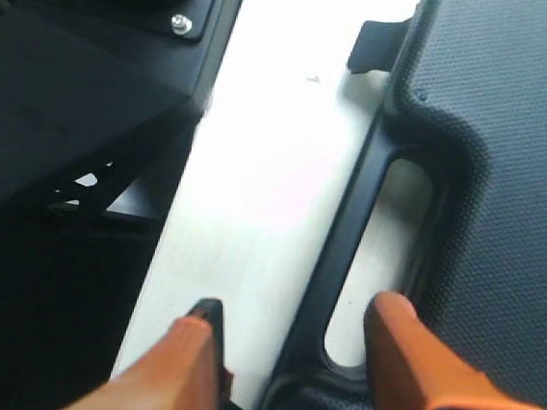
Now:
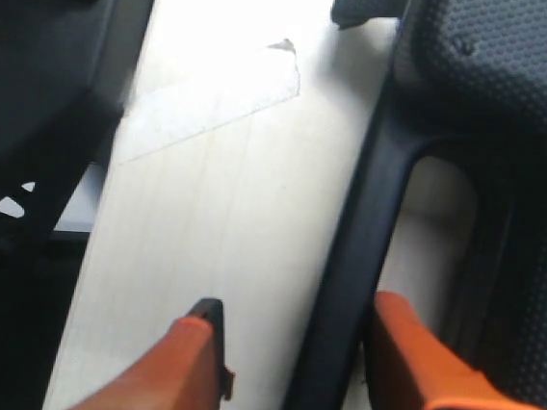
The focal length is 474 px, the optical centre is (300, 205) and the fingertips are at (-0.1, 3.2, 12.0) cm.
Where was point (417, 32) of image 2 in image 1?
[397, 85]
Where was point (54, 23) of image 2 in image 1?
[169, 53]
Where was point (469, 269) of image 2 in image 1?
[421, 233]
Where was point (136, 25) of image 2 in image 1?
[218, 57]
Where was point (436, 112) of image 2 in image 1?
[405, 131]
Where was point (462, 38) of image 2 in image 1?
[421, 91]
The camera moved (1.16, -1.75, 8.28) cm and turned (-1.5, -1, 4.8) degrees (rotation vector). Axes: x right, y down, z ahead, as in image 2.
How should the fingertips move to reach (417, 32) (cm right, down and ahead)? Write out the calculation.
Match in image 1: (397, 85)
Lens distortion: small
Without the rotation = (397, 85) rotated by (1.5, 1, -4.8) degrees = (395, 63)
Parallax in y = 63 − 32 = 31 px
Pixels from centre = 63 − 205 = -142 px
Depth = (focal length × move down − pixels from centre × move ahead) / parallax = (474 × (-1.75) − (-142) × 8.28) / 31 = (-829.5 − (-1175.76)) / 31 = 346.26 / 31 = 11.2 cm
Right of the camera = (x − centre x) × depth / focal length = (417 − 300) × 11.2 / 474 = 2.8 cm
Down from the camera = (y − centre y) × depth / focal length = (32 − 205) × 11.2 / 474 = -4.1 cm
From the fingertips = (right, down, depth) − fingertips = (2.8, -4.1, 11.2) − (-0.1, 3.2, 12.0) = (2.9, -7.3, -0.8) cm
Would the fingertips close on that exact spot? no
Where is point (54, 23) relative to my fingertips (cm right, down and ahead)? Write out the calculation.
Match in image 1: (169, 53)
Lens distortion: small
Without the rotation = (169, 53) rotated by (1.5, 1, -4.8) degrees = (164, 51)
Parallax in x = 164 − 54 = 110 px
Pixels from centre = 164 − 300 = -136 px
Depth = (focal length × move right − pixels from centre × move ahead) / parallax = (474 × 1.16 − (-136) × 8.28) / 110 = (549.84 − (-1126.08)) / 110 = 1675.92 / 110 = 15.2 cm
Right of the camera ≈ -7.7 cm
Down from the camera ≈ -5.8 cm
From the fingertips = (right, down, depth) − fingertips = (-7.7, -5.8, 15.2) − (-0.1, 3.2, 12.0) = (-7.6, -9.0, 3.2) cm
Would the fingertips close on that exact spot? no
